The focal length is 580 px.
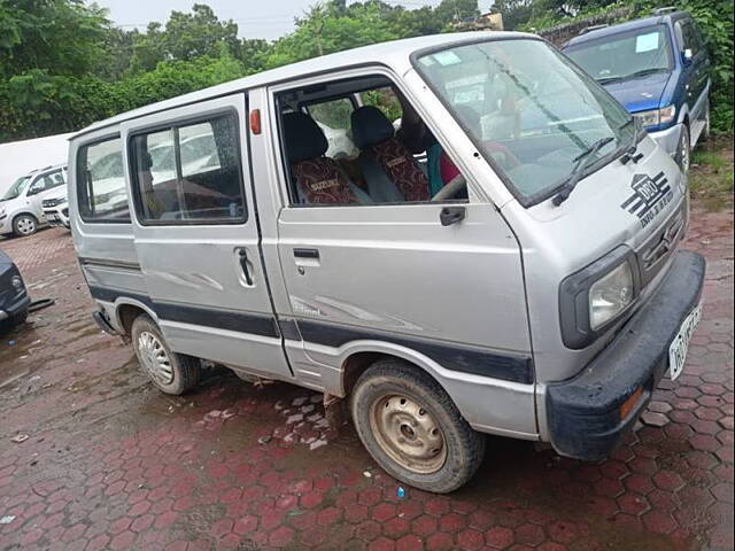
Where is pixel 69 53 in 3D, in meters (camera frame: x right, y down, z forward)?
(-12.84, -9.57, 24.84)

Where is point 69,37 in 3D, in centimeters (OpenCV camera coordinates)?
(-1276, -1020, 2469)

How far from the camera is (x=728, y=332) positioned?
110 cm

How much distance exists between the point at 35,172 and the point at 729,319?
1887 centimetres

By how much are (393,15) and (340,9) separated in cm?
940

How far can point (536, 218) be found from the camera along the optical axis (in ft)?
7.01

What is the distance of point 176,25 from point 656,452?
55.8 meters

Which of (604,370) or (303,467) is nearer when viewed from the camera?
(604,370)

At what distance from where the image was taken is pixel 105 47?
29.3 metres

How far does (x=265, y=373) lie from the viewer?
3416mm

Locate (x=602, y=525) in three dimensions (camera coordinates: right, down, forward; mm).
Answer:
(1001, 1064, 2457)

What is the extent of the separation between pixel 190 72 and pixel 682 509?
2900cm

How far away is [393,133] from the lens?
358 cm

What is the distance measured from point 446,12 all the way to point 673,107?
157 ft

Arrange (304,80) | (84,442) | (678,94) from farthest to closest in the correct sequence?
(678,94) > (84,442) > (304,80)

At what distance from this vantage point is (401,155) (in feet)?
11.9

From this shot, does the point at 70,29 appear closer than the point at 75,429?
No

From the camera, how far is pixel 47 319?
7551mm

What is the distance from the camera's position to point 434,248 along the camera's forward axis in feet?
7.67

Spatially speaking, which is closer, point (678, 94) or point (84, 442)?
point (84, 442)

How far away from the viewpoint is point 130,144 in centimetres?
370

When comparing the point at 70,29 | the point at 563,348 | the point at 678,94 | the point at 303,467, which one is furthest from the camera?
the point at 70,29

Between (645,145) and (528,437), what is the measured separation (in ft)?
5.29
